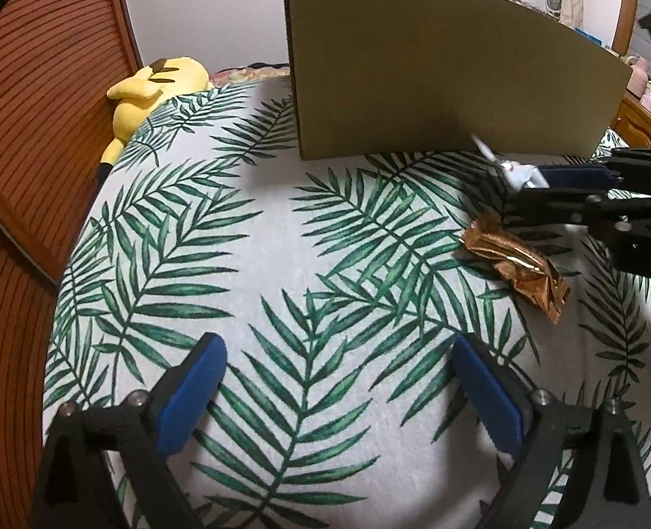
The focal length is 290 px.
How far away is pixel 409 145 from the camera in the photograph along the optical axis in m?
0.19

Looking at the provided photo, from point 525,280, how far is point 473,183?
8.2cm

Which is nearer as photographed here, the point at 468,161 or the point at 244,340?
the point at 244,340

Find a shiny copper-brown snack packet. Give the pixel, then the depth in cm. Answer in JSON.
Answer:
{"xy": [516, 264], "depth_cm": 12.3}

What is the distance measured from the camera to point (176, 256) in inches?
5.86

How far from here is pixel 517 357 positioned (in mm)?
109

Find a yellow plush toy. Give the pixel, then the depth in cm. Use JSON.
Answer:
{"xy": [149, 91], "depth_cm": 55.8}

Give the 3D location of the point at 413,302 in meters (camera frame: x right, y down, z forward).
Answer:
(0.040, 0.018, 0.129)

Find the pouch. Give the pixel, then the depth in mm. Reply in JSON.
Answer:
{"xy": [516, 169], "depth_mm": 129}

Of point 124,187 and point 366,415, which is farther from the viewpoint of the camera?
point 124,187

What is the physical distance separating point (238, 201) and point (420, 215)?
108 millimetres

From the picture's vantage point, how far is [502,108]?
0.515ft

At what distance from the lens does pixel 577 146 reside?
0.609 feet

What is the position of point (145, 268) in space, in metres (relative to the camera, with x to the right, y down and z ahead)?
(-0.104, 0.003, 0.145)

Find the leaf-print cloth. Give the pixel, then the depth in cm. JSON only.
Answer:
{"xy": [272, 247], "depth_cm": 14.9}

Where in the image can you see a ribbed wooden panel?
(35, 106)

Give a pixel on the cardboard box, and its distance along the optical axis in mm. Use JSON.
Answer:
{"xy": [438, 72], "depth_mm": 136}

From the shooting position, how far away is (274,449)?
0.10 meters

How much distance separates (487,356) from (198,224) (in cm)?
16.2

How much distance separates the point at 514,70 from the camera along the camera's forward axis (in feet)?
0.42

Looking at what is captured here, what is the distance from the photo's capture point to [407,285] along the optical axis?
134 millimetres

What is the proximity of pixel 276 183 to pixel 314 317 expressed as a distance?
0.305 ft
